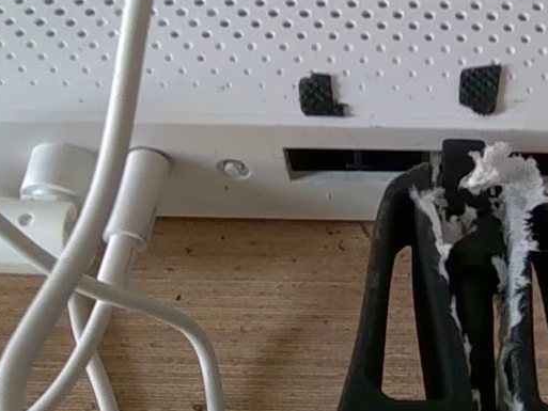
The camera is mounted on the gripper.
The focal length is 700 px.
Input: How far does the camera sit from pixel 36,124?
Output: about 138 millimeters
Input: Please compute the straight-line distance between the dark port at 348,160 and pixel 161,373.
Output: about 56 millimeters
Input: How far is pixel 161,373 from me, looking through this camera?
Output: about 144 millimeters
Input: Not the pixel distance, the real one: how far is pixel 364,154 from pixel 130,180?
Output: about 44 millimeters
